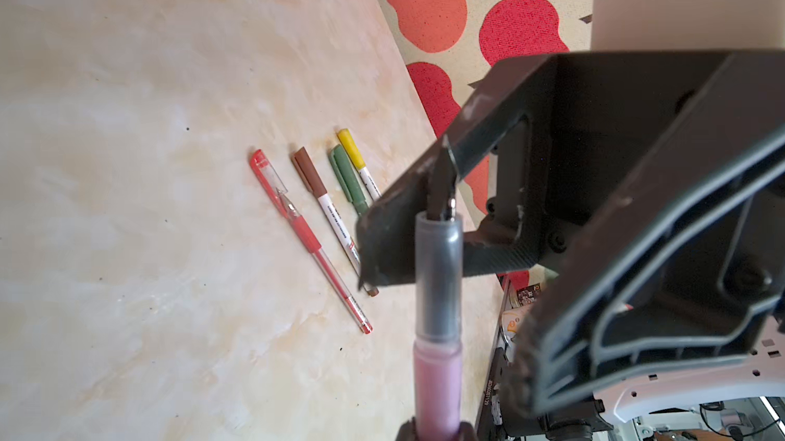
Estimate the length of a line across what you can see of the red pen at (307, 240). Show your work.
Real span: about 16.6 cm
Endpoints: (253, 154), (365, 333)
Apparent span = sqrt((365 - 253)^2 + (333 - 154)^2) = 211 px
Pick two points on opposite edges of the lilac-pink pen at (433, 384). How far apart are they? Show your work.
Real span: about 1.1 cm
Endpoints: (415, 384), (460, 385)
Apparent span = sqrt((460 - 415)^2 + (385 - 384)^2) = 45 px
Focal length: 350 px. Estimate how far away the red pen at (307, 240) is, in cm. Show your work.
Distance from the camera = focal length * real span / apparent span = 350 * 16.6 / 211 = 27.5 cm
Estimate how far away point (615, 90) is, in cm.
9.8
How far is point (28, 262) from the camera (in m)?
0.149
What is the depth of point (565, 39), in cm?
58.1
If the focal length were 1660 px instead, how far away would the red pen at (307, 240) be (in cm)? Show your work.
Distance from the camera = focal length * real span / apparent span = 1660 * 16.6 / 211 = 130.6 cm
